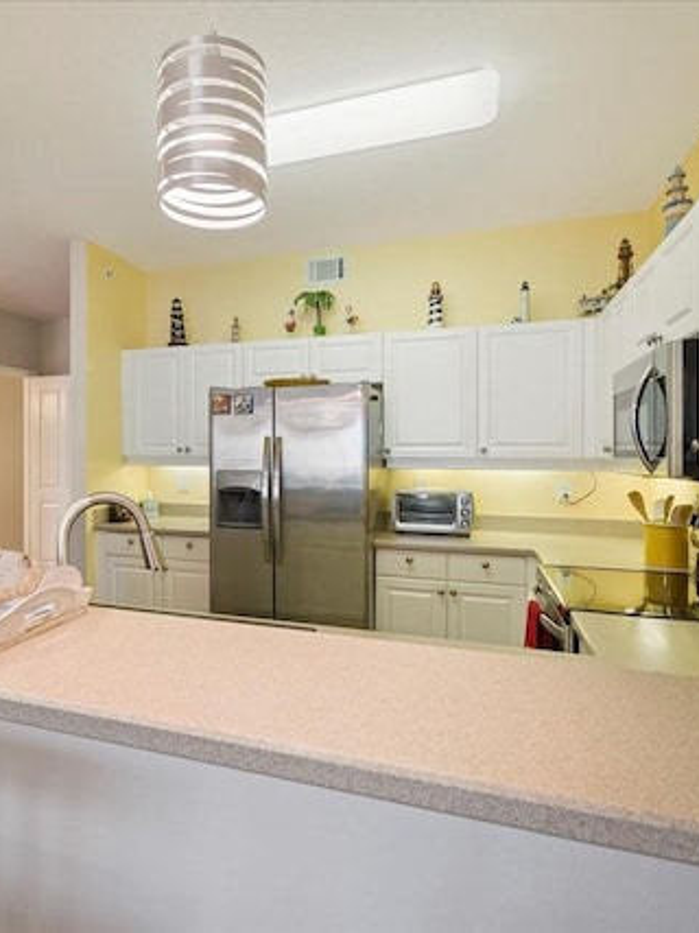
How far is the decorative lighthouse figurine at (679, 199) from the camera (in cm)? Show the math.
Edge pixels: (679, 164), (665, 234)
True size ≈ 25.9 cm
Apparent size = √((679 − 665)² + (234 − 164)²) = 71 px
Focal length ≈ 550 px
Depth = focal length × true size / apparent size = 550 × 25.9 / 71 = 200.6 cm
